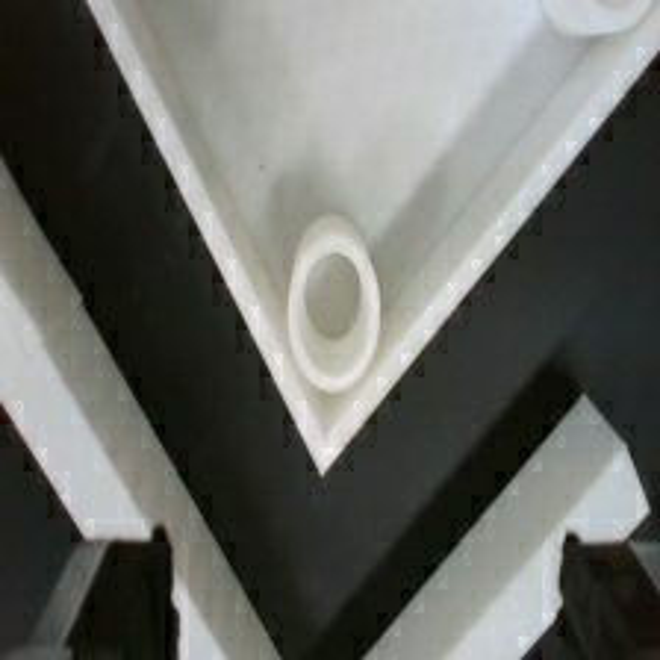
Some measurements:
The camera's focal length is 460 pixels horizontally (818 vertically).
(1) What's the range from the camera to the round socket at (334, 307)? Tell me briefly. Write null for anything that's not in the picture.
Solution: Estimated at 7.6 inches.
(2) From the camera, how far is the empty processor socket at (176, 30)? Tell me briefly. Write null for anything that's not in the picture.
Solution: null
